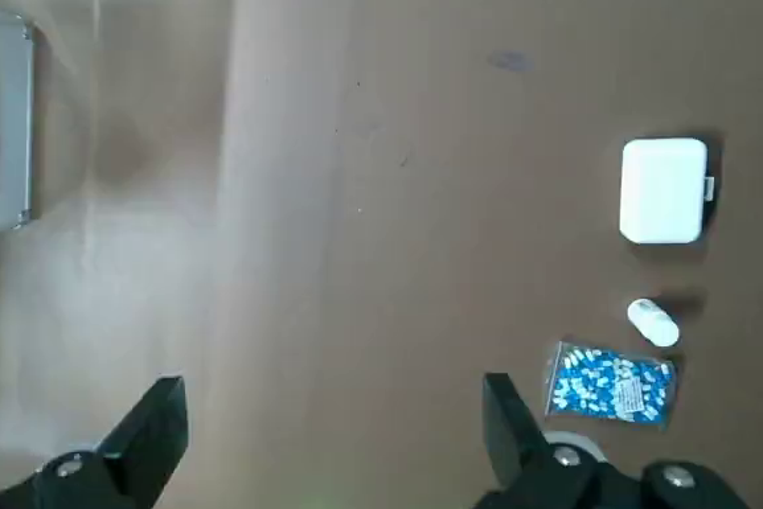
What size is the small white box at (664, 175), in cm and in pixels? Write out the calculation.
Actual span: about 10.6 cm
Edges: (664, 139), (664, 242)
Span in the image = 242 - 139 = 103 px
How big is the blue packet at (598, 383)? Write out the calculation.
Actual span: about 14.2 cm
Edges: (550, 377), (674, 395)
Span in the image = sqrt((674 - 550)^2 + (395 - 377)^2) = 125 px
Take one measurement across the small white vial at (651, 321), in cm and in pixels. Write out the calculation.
Actual span: about 6.0 cm
Edges: (632, 302), (673, 343)
Span in the image = sqrt((673 - 632)^2 + (343 - 302)^2) = 58 px
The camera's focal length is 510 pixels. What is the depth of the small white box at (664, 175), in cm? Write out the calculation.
Distance from the camera = focal length * actual span / span in the image = 510 * 10.6 / 103 = 52.5 cm
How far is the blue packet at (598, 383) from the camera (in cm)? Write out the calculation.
Distance from the camera = focal length * actual span / span in the image = 510 * 14.2 / 125 = 57.9 cm
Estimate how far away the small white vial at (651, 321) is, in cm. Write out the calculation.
Distance from the camera = focal length * actual span / span in the image = 510 * 6.0 / 58 = 52.8 cm
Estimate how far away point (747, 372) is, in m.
0.58
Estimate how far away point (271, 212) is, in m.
0.60
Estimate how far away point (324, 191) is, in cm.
59.1
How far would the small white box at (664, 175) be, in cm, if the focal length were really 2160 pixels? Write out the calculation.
Distance from the camera = focal length * actual span / span in the image = 2160 * 10.6 / 103 = 222.3 cm
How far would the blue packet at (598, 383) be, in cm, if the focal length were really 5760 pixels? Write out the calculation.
Distance from the camera = focal length * actual span / span in the image = 5760 * 14.2 / 125 = 654.3 cm
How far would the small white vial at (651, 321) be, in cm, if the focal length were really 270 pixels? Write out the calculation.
Distance from the camera = focal length * actual span / span in the image = 270 * 6.0 / 58 = 27.9 cm
